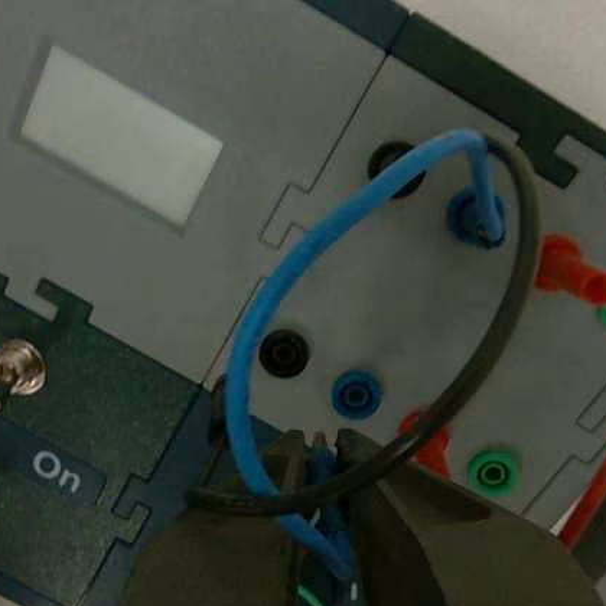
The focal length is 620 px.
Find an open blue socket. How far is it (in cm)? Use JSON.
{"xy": [355, 394], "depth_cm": 17.3}
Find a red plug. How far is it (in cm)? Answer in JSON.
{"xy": [574, 273], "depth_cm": 13.3}
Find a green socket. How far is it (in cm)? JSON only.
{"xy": [492, 468], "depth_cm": 17.5}
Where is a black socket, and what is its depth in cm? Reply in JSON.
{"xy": [283, 354], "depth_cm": 17.0}
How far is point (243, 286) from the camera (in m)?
0.167
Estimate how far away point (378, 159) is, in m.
0.152
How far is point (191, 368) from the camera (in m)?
0.176
